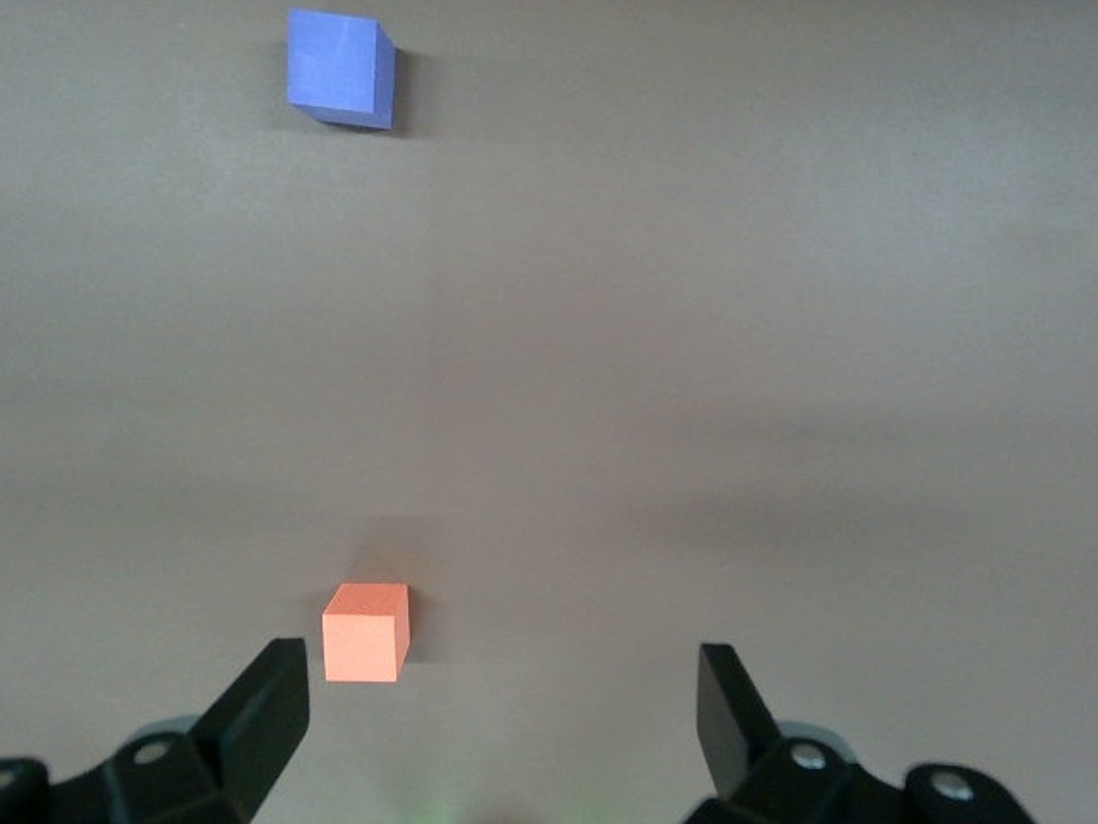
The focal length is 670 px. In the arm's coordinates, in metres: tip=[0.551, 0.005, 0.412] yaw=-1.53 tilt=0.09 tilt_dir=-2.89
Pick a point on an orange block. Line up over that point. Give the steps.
Orange block: at (368, 634)
Where the gripper would land: (526, 387)
Error right in the image ≈ -0.135 m
Error up in the image ≈ -0.199 m
Image right, in the arm's axes = (cos(yaw), sin(yaw)) = (cos(-1.53), sin(-1.53)) = (0.041, -0.999)
Image up, in the arm's axes = (-sin(yaw), cos(yaw)) = (0.999, 0.041)
Move = error right × image right + error up × image up = -0.135 × (0.041, -0.999) + (-0.199) × (0.999, 0.041) = (-0.204, 0.127) m
New position = tip + move = (0.551, 0.005) + (-0.204, 0.127) = (0.347, 0.132) m
Length of the move = √((-0.204)² + 0.127²) = 0.240 m
Lined up before the move (within 0.02 m)? 0.240 ≥ 0.02, so no
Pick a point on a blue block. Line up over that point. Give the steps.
Blue block: at (340, 81)
Where the gripper would land: (526, 387)
Error right in the image ≈ -0.124 m
Error up in the image ≈ 0.227 m
Image right, in the arm's axes = (cos(yaw), sin(yaw)) = (cos(-1.53), sin(-1.53)) = (0.041, -0.999)
Image up, in the arm's axes = (-sin(yaw), cos(yaw)) = (0.999, 0.041)
Move = error right × image right + error up × image up = -0.124 × (0.041, -0.999) + 0.227 × (0.999, 0.041) = (0.222, 0.133) m
New position = tip + move = (0.551, 0.005) + (0.222, 0.133) = (0.773, 0.138) m
Length of the move = √(0.222² + 0.133²) = 0.259 m
Lined up before the move (within 0.02 m)? 0.259 ≥ 0.02, so no
